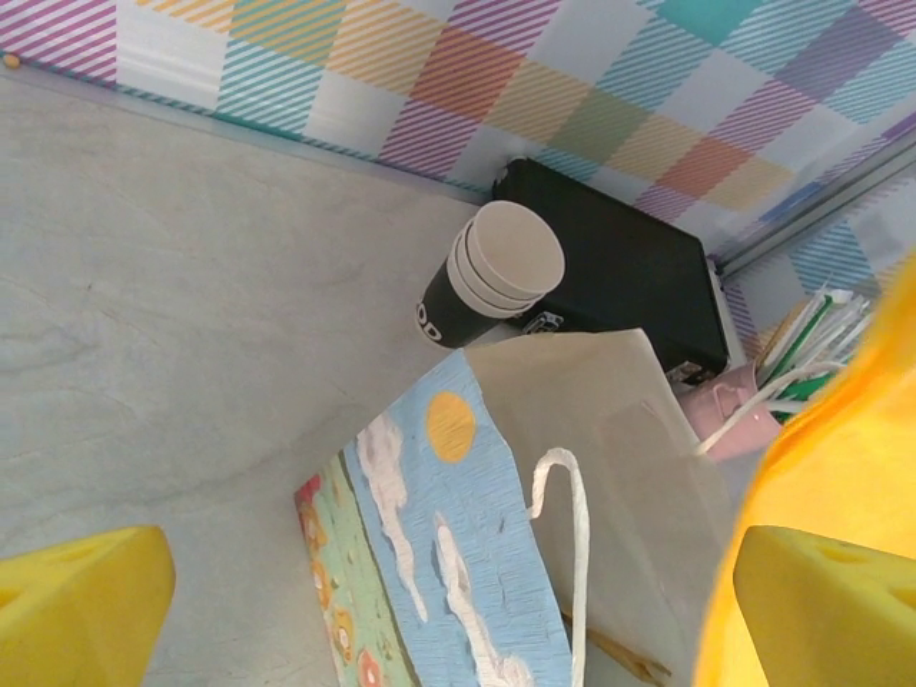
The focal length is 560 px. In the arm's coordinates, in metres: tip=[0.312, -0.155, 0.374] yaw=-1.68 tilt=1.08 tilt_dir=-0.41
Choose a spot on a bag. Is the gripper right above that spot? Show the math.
Bag: at (837, 473)
Going straight down, the gripper lands at: (189, 655)
Offset right in the image ≈ 0.099 m
Offset up in the image ≈ 0.025 m
Image right, in the arm's axes = (cos(yaw), sin(yaw)) = (cos(-1.68), sin(-1.68)) = (-0.109, -0.994)
Image up, in the arm's axes = (-sin(yaw), cos(yaw)) = (0.994, -0.109)
Move = offset right × image right + offset up × image up = 0.099 × (-0.109, -0.994) + 0.025 × (0.994, -0.109) = (0.014, -0.101) m
Goal = tip + move = (0.312, -0.155) + (0.014, -0.101) = (0.326, -0.256) m
Length of the move = √(0.014² + (-0.101)²) = 0.102 m
Lined up (within 0.02 m)? 0.102 ≥ 0.02, so no
